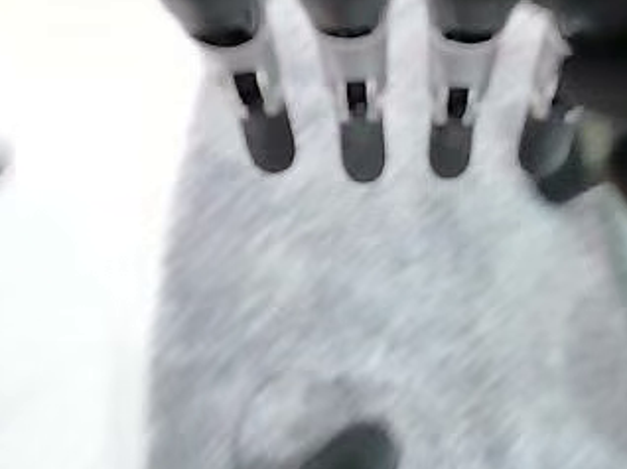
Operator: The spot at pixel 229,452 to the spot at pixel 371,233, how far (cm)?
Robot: 27.3 cm
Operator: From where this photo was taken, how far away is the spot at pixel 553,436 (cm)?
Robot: 57.3 cm
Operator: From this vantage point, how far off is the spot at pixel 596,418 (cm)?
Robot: 57.3 cm
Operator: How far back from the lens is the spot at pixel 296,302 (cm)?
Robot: 66.3 cm
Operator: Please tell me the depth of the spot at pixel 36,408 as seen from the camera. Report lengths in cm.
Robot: 66.2 cm
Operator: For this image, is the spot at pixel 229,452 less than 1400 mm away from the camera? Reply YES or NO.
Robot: YES
